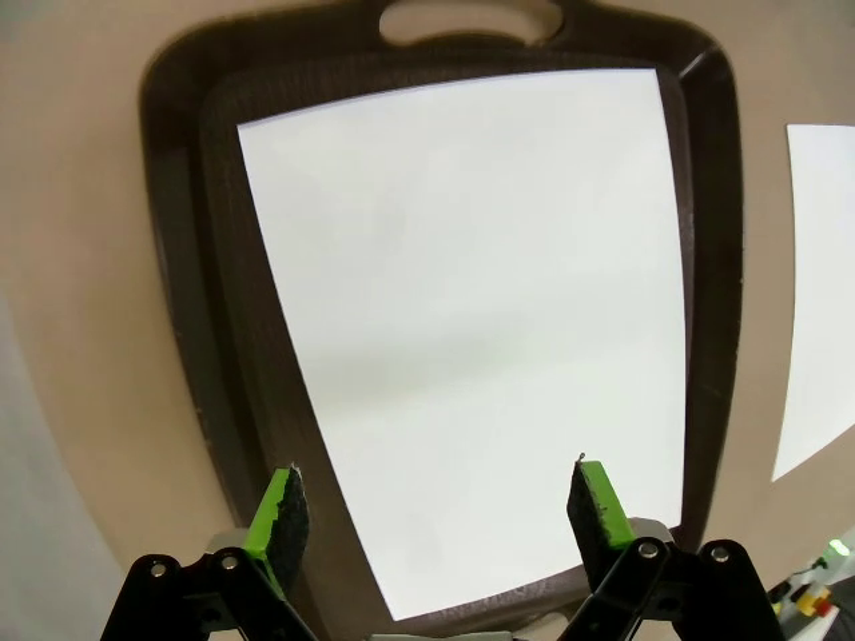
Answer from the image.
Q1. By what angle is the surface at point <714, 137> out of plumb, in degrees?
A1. 36

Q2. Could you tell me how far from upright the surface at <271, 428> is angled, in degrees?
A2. 88

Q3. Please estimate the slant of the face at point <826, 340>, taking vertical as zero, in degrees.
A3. 90

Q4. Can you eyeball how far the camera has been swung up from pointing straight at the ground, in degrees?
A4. 19

